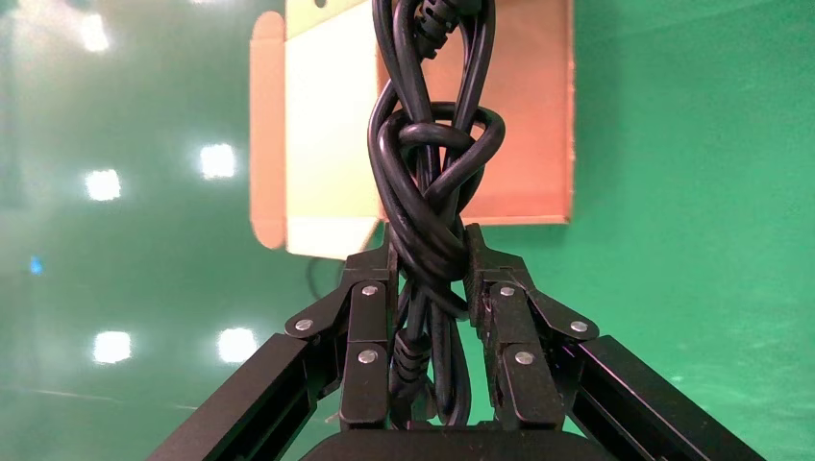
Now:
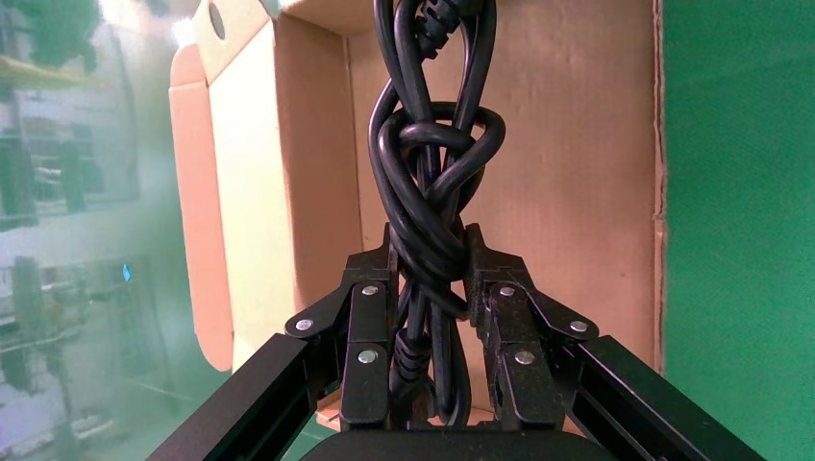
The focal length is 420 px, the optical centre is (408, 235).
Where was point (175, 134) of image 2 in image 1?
[252, 69]
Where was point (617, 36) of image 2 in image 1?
[546, 24]
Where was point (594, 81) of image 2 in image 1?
[536, 43]
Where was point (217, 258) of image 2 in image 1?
[279, 155]
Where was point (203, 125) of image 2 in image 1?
[280, 63]
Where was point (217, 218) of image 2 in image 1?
[283, 127]
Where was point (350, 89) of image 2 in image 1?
hidden
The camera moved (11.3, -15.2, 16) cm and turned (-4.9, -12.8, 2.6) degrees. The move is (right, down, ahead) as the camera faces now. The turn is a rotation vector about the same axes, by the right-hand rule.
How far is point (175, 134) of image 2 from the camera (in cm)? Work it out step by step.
In image 1: (252, 69)
Lens distortion: small
Corrected for the turn = (252, 69) rotated by (4.9, 12.8, -2.6) degrees = (341, 42)
Parallax in x = 341 − 175 = 166 px
Pixels from centre = 341 − 408 = -67 px
Depth = (focal length × move right − pixels from centre × move ahead) ÷ parallax = (420 × 11.3 − (-67) × 16) ÷ 166 = (4746 − (-1072)) ÷ 166 = 5818 ÷ 166 = 35.0 cm
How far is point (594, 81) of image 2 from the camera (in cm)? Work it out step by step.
In image 1: (536, 43)
Lens distortion: small
Corrected for the turn = (536, 43) rotated by (4.9, 12.8, -2.6) degrees = (646, -34)
Parallax in y = -34 − 81 = -115 px
Pixels from centre = -34 − 235 = -269 px
Depth = (focal length × move down − pixels from centre × move ahead) ÷ parallax = (420 × (-15.2) − (-269) × 16) ÷ (-115) = (-6384 − (-4304)) ÷ (-115) = -2080 ÷ (-115) = 18.1 cm
